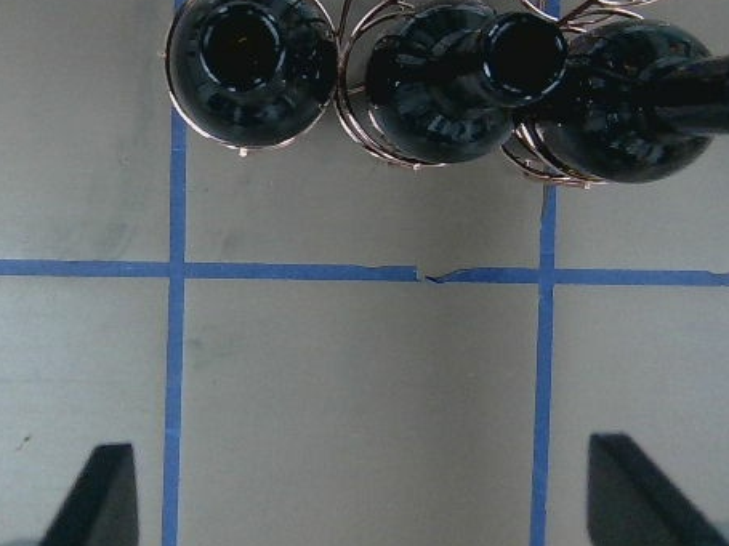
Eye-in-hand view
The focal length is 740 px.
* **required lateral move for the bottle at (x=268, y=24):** left
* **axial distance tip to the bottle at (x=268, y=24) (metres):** 0.074
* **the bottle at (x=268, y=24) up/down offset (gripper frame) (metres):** up by 0.100
